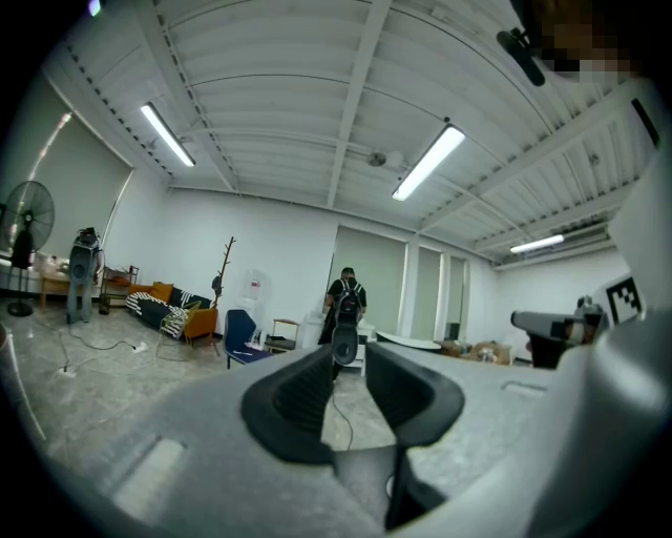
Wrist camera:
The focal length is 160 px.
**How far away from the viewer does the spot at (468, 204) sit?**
Its depth is about 1.88 m.

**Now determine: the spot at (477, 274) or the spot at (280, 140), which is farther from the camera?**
The spot at (477, 274) is farther.

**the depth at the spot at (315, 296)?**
Close to 2.67 m.

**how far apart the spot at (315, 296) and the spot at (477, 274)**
About 4.14 m.

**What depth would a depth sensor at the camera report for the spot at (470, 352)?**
2.12 m from the camera.

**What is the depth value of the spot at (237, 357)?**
I'd say 1.18 m.

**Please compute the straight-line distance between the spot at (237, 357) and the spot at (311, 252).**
My estimate is 1.98 m.

